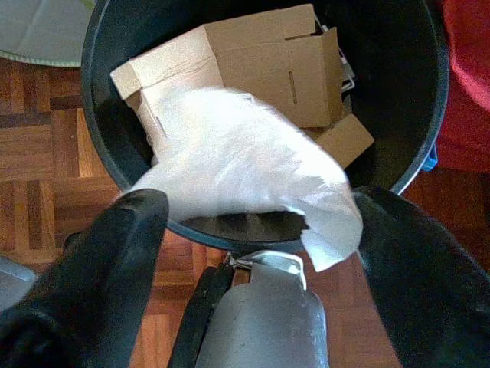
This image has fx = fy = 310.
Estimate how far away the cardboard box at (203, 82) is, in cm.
33.5
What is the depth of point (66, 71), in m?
0.587
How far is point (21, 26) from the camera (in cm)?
42.9
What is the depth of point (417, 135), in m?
0.268
